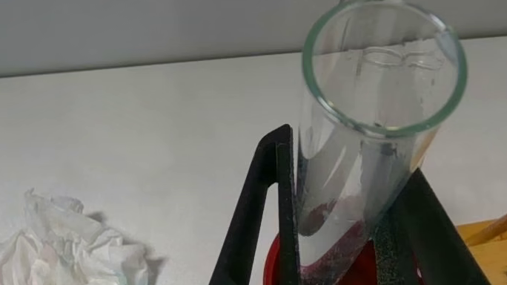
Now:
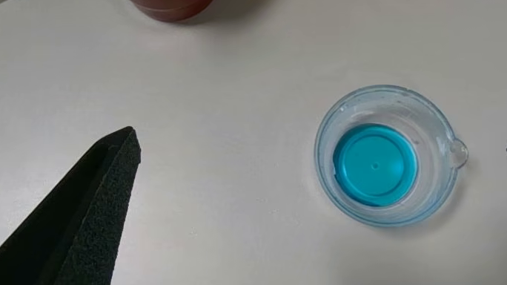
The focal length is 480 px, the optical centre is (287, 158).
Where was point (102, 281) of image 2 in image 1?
on the gripper
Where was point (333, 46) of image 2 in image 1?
out of view
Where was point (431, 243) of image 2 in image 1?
out of view
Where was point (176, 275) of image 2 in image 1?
out of view
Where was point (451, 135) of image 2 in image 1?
out of view
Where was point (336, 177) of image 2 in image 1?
out of view
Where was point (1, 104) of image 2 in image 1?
out of view
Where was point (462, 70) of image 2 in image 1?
out of view
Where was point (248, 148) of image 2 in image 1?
out of view
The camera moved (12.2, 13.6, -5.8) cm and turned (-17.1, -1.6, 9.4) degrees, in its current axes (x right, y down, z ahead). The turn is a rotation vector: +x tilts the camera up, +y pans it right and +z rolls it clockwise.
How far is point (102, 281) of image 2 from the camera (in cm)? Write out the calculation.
Same point in image 1: it moves with the camera, so can't triangulate
Depth by eye ≈ 9.8 cm
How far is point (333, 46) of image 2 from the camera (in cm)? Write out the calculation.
Same point in image 1: out of view, so can't triangulate
Depth by eye ≈ 34.9 cm
